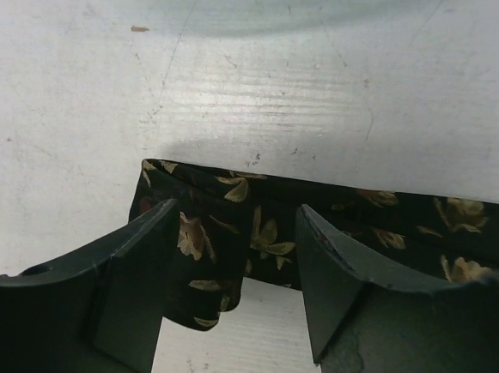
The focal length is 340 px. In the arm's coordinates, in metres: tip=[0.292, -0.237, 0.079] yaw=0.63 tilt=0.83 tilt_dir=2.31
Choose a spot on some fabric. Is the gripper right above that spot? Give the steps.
Fabric: pixel (236, 235)
Going straight down, the gripper lands at: (240, 205)
Gap right in the picture ≈ -0.001 m
Gap up in the picture ≈ -0.014 m
Picture right, in the arm's axes = (cos(yaw), sin(yaw)) = (cos(0.63), sin(0.63)) = (0.808, 0.589)
Picture up, in the arm's axes = (-sin(yaw), cos(yaw)) = (-0.589, 0.808)
Move = gap right × picture right + gap up × picture up = -0.001 × (0.808, 0.589) + (-0.014) × (-0.589, 0.808) = (0.007, -0.012) m
Goal = tip + move = (0.292, -0.237) + (0.007, -0.012) = (0.299, -0.249) m
Distance to move = √(0.007² + (-0.012)²) = 0.014 m
Lined up (within 0.02 m)? 0.014 < 0.02, so yes
